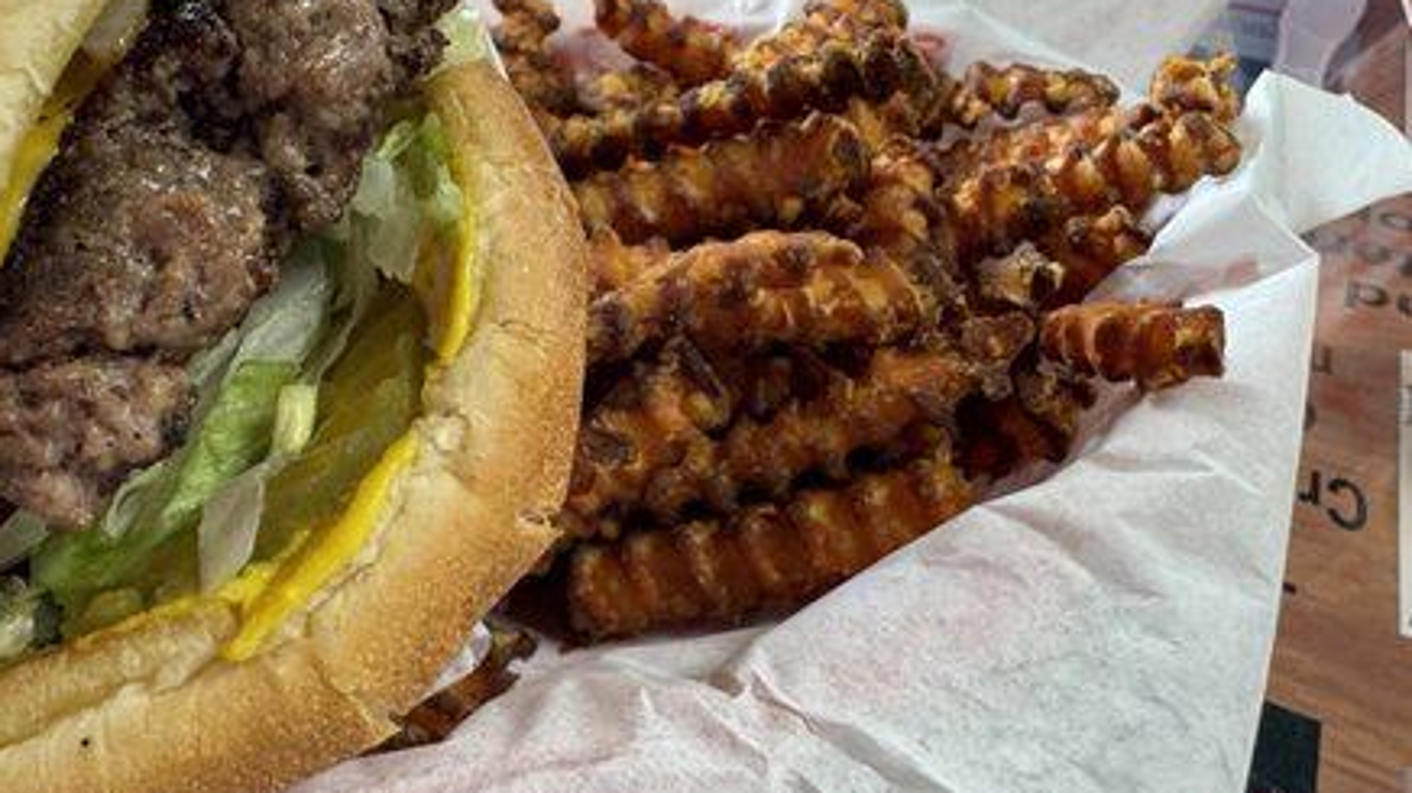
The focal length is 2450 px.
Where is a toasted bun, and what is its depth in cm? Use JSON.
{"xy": [331, 655], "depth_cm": 29.7}
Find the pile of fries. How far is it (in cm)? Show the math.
Pixel: (833, 286)
Endpoints: (581, 441), (1222, 59)
Span in the image = √((1222 − 581)² + (441 − 59)²) = 746 px
Actual span ≈ 10.4 cm
Depth = focal length × actual span / span in the image = 2450 × 10.4 / 746 = 34.2 cm
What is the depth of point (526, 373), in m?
0.313
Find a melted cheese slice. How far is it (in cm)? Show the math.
Pixel: (361, 509)
Endpoints: (244, 658), (471, 199)
Span in the image = √((471 − 244)² + (658 − 199)²) = 512 px
Actual span ≈ 6.3 cm
Depth = focal length × actual span / span in the image = 2450 × 6.3 / 512 = 30.1 cm
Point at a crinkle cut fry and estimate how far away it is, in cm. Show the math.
Pixel: (756, 555)
Endpoints: (571, 610), (969, 493)
Span in the image = √((969 − 571)² + (610 − 493)²) = 415 px
Actual span ≈ 5.6 cm
Depth = focal length × actual span / span in the image = 2450 × 5.6 / 415 = 33.1 cm
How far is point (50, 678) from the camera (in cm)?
30.1
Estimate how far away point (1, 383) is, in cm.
28.9
